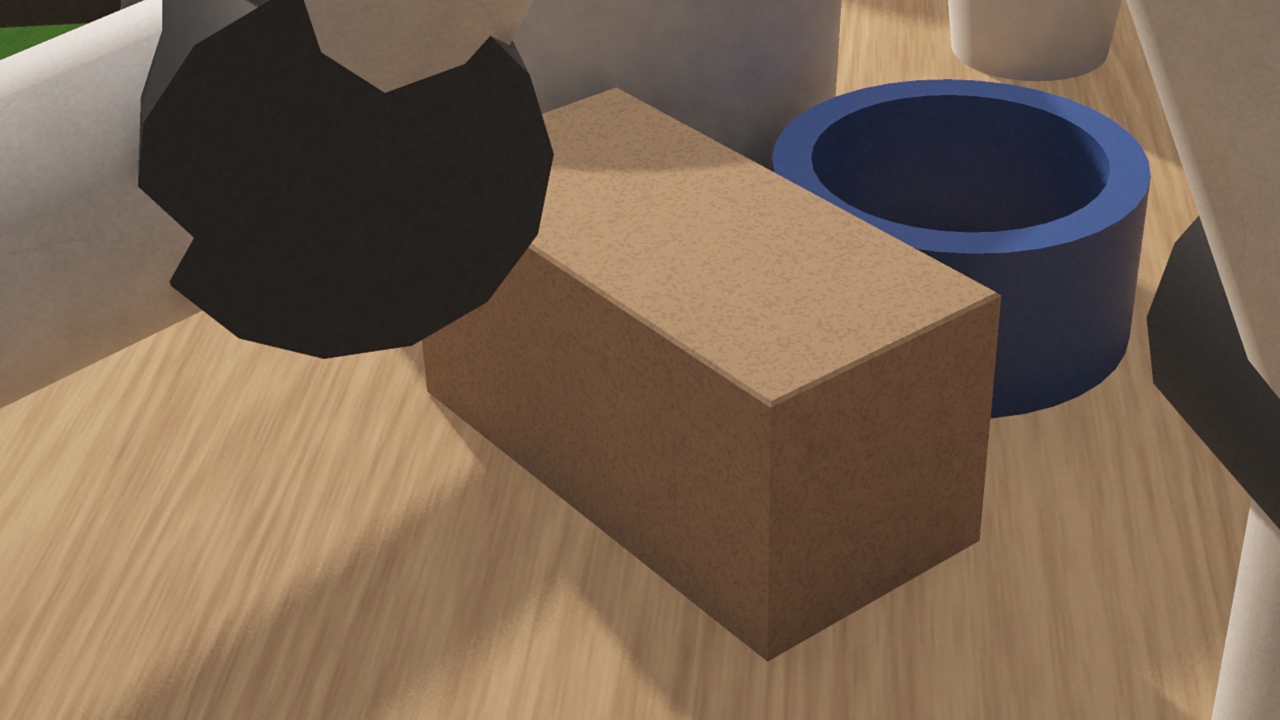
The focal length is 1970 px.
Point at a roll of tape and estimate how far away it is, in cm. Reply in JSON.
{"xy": [996, 185], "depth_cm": 54.9}
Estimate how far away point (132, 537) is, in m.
0.462
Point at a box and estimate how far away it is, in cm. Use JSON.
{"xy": [731, 376], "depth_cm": 39.1}
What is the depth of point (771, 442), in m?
0.388
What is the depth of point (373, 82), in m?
0.246
